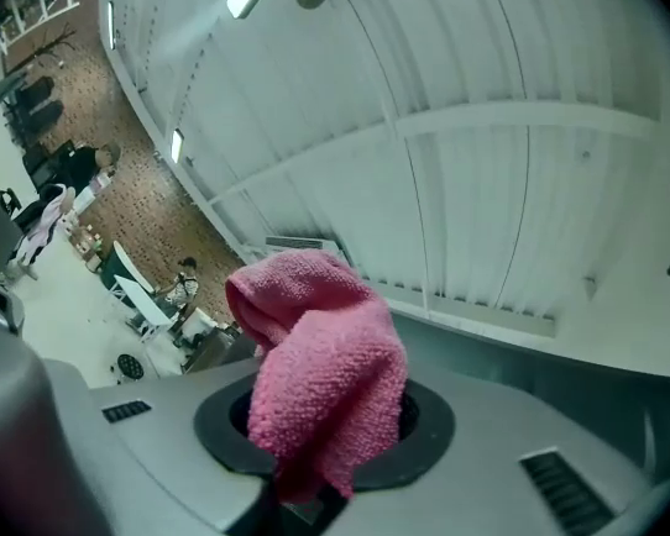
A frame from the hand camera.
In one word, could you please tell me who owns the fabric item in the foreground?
Unknown
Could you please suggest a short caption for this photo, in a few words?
Cloth held up by a gripper
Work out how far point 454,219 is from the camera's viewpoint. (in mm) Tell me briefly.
Estimated at 1223 mm.
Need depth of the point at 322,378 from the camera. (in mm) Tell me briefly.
I'd estimate 62 mm.
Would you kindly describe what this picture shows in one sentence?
A wide-angle, tilted view shows a pink textured cloth in a dark round opening on a grey surface, with a pale ribbed ceiling, a brick wall and people in the background.
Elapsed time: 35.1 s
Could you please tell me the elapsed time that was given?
The elapsed time given is 35.1 s.
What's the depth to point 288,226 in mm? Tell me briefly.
It's roughly 2665 mm from the lens.
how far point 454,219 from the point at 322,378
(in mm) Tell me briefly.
Just about 1514 mm.
